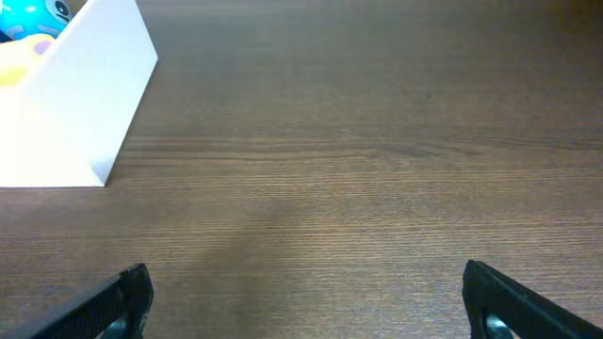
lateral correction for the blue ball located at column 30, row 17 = left by 24.6 cm
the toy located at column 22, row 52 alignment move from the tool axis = left by 19.9 cm and up by 5.7 cm
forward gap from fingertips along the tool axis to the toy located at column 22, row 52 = 15.8 cm
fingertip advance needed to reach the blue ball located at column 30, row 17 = 23.5 cm
